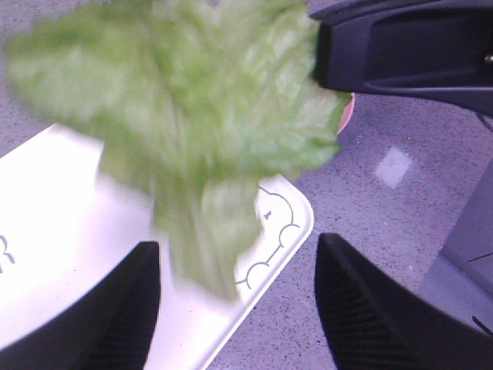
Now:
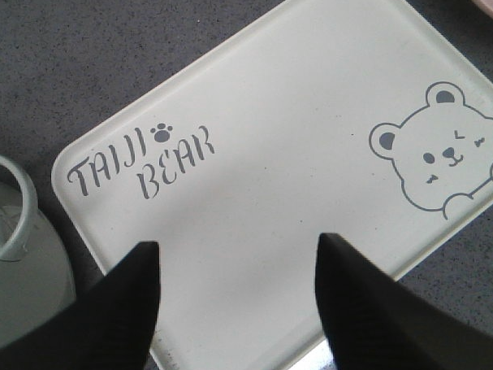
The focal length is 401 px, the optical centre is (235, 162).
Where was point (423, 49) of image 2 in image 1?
hidden
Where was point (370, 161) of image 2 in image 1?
hidden
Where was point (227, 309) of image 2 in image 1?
out of view
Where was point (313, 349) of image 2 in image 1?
out of view
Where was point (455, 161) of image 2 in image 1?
hidden
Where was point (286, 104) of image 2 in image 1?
[94, 201]
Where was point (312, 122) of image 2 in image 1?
[121, 216]
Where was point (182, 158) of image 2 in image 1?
out of view
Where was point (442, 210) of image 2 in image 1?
[245, 281]
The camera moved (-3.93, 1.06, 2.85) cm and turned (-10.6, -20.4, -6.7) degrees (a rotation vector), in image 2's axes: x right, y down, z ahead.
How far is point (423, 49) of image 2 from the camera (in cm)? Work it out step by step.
Match in image 1: hidden, so can't triangulate
Estimated depth ≈ 39.0 cm
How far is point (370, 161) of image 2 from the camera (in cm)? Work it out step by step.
Match in image 1: hidden, so can't triangulate
Estimated depth ≈ 36.4 cm
